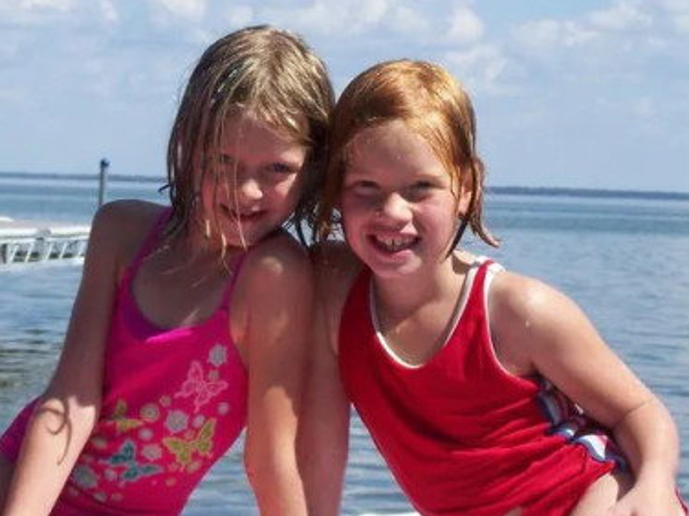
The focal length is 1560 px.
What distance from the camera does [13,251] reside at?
15.0 metres

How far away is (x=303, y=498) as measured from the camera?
310 centimetres

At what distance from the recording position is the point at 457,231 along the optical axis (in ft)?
10.3

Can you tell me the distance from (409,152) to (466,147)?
146 millimetres

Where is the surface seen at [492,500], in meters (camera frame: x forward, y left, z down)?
(3.10, -0.29, 0.48)

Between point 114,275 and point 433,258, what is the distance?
2.46 ft

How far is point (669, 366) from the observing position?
13.5 m

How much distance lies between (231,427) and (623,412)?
839mm

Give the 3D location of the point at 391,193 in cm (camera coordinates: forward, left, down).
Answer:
(301, -9, -13)

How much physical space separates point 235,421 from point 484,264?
651mm

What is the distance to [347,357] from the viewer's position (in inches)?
126

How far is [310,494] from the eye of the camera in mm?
3156

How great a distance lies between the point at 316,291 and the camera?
3.25 meters

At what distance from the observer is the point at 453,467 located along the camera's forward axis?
10.2 feet

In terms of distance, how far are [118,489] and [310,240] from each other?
2.21 feet

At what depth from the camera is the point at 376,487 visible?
298 inches

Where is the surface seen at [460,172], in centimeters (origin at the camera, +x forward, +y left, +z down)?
(306, -23, -17)

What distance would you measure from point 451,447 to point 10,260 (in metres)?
12.3
